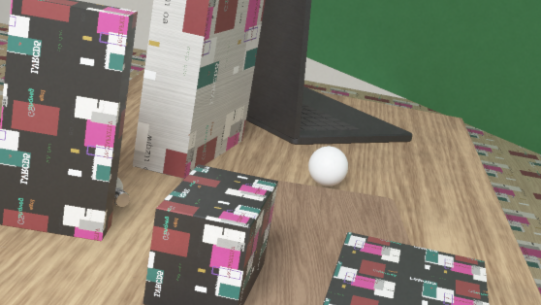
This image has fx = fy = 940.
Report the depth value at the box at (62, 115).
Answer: Somewhere near 743 mm.
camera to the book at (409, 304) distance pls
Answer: The book at (409, 304) sits about 688 mm away.
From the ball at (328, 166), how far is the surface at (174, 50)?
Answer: The distance is about 202 mm.
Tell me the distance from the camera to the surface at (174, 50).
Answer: About 933 mm.
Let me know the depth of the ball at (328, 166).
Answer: The depth is 994 mm.
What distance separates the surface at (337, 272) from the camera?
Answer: The depth is 726 mm.
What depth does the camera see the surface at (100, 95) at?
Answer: I'd estimate 738 mm.
